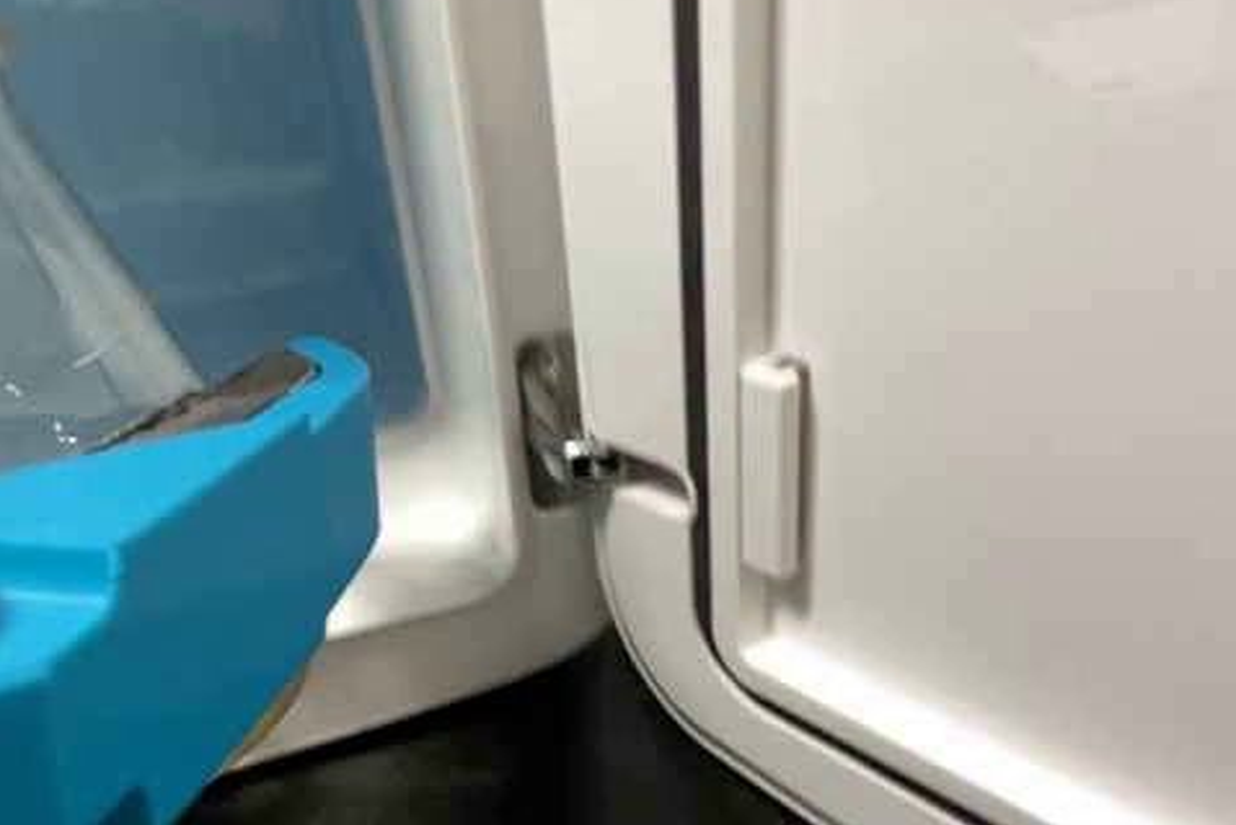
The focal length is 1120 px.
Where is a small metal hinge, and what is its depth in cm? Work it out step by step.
Pixel: (570, 464)
Edges: (559, 334), (581, 498)
Apparent size = √((581 - 559)² + (498 - 334)²) = 165 px
Actual size ≈ 3.0 cm
Depth = focal length · actual size / apparent size = 1120 · 3.0 / 165 = 20.4 cm
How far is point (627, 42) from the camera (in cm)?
15.8
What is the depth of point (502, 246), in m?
0.191
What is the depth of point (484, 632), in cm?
22.0
